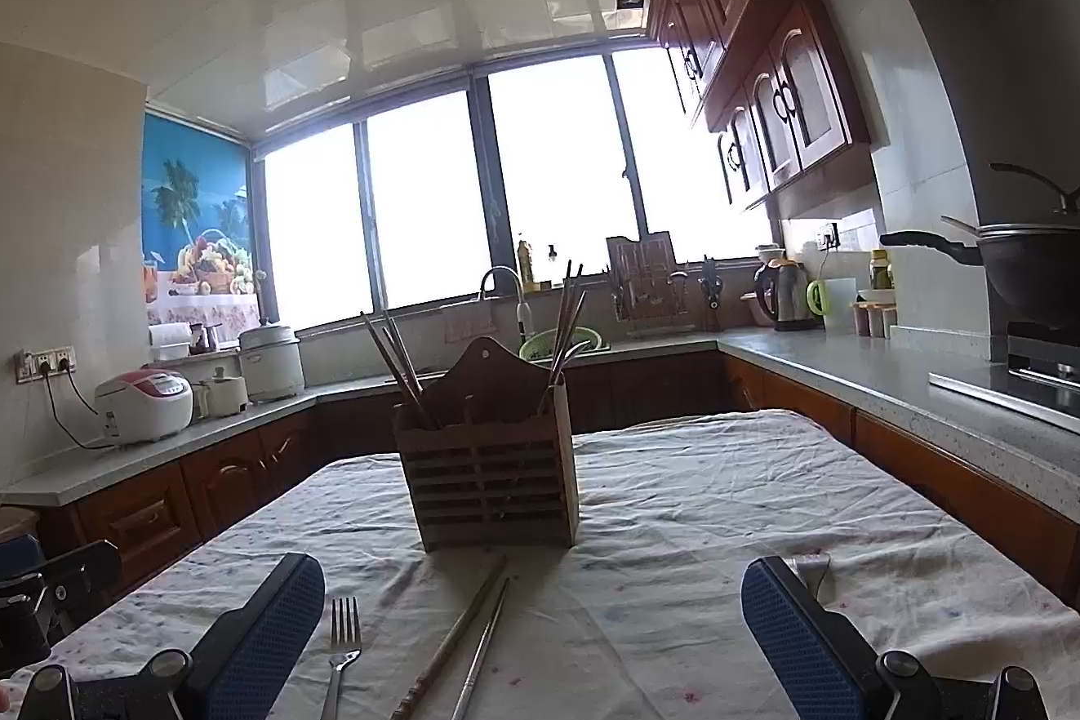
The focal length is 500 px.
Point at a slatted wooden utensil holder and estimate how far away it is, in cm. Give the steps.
Position in the image: (494, 475)
Opposite edges: (472, 342), (494, 543)
Span in pixels = sqrt((494 - 472)**2 + (543 - 342)**2) = 202 px
Actual span ~ 18.9 cm
Distance from the camera = focal length * actual span / span in pixels = 500 * 18.9 / 202 = 46.8 cm
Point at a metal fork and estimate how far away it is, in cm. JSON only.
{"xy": [344, 622], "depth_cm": 33.2}
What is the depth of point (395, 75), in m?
2.090
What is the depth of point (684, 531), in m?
0.406
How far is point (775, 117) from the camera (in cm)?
119.4
